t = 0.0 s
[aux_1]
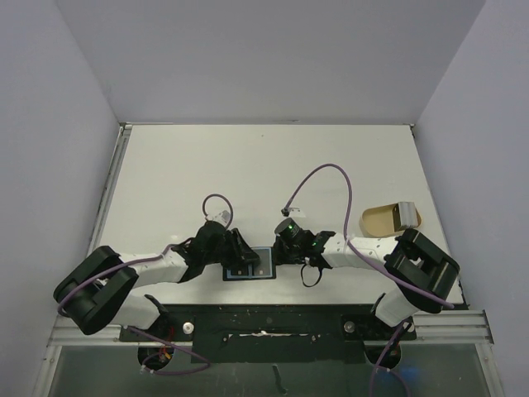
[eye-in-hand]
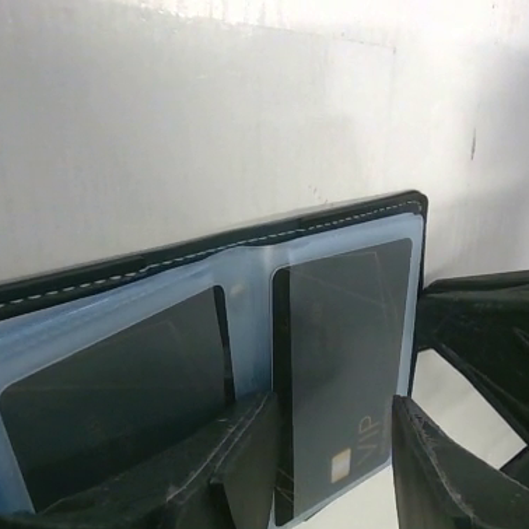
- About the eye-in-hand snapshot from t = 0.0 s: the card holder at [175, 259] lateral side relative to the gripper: left
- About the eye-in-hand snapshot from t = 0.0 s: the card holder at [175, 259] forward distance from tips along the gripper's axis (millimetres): 9
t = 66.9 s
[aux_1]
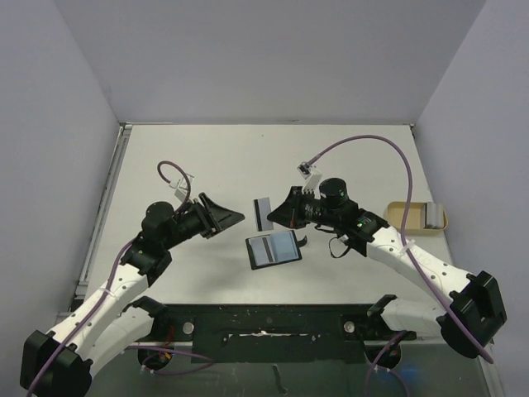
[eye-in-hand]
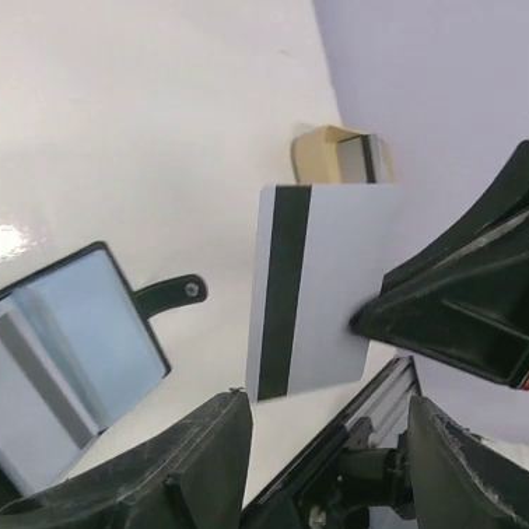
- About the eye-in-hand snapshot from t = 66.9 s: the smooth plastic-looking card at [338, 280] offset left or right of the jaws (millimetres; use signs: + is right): 2
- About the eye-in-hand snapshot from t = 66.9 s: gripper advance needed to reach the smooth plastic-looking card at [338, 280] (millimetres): 63
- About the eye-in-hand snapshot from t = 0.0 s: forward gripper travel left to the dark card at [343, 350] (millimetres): 20
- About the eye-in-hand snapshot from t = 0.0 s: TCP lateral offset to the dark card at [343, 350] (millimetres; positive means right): 5
